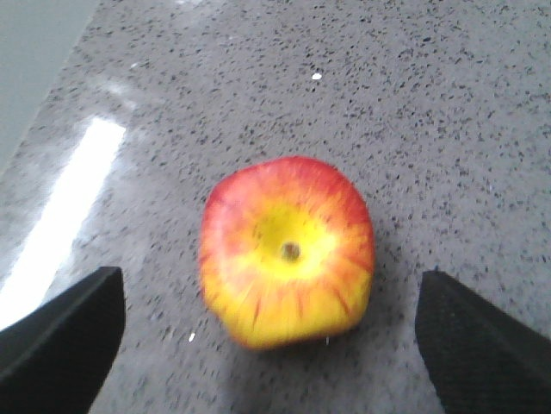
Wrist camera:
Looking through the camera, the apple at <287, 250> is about 14.6 centimetres away.
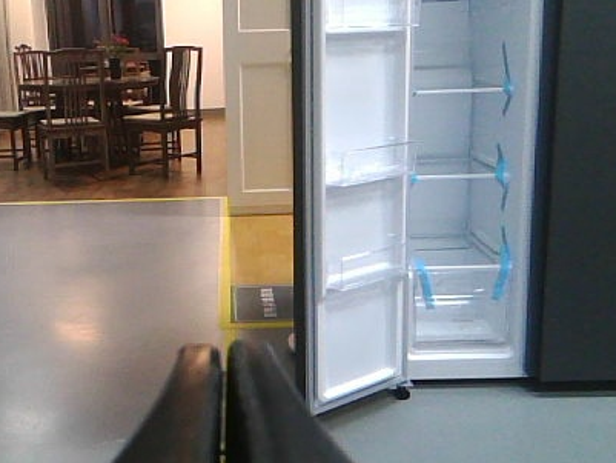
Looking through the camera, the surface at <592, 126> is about 211.4 centimetres away.
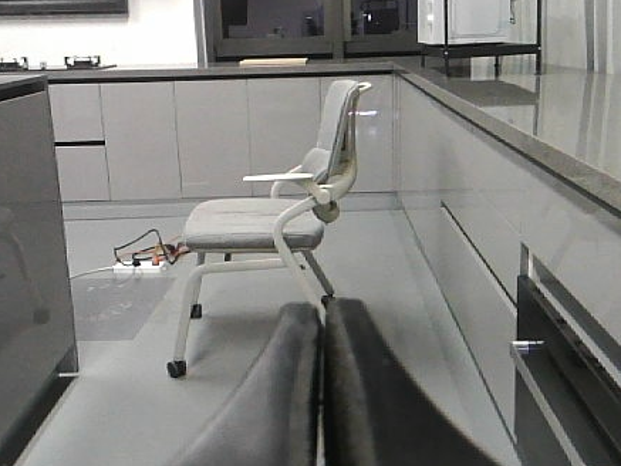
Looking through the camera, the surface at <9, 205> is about 167.8 centimetres away.
